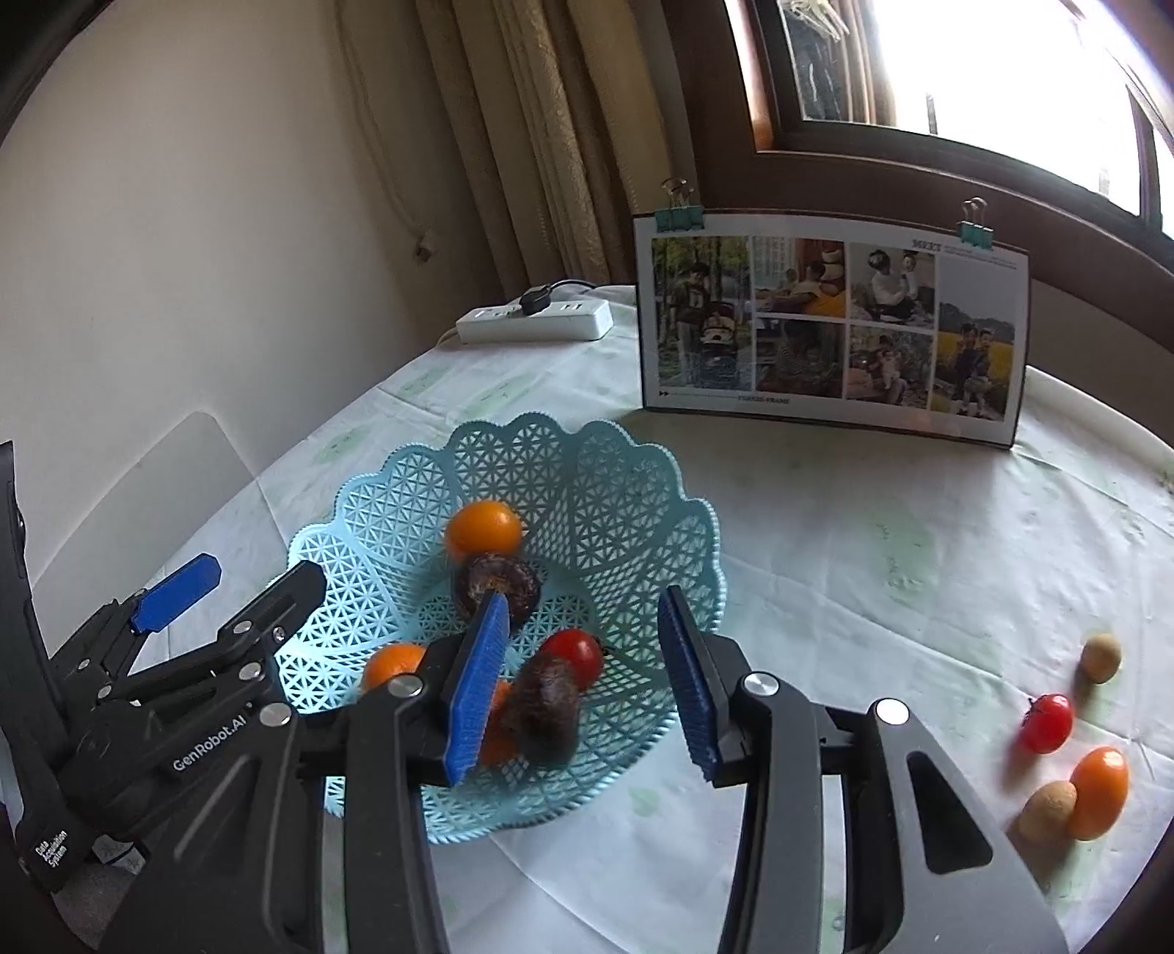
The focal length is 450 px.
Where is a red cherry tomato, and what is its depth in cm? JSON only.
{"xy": [577, 647], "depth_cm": 17.2}
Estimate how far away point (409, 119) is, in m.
0.573
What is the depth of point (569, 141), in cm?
54.4
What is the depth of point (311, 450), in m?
0.409
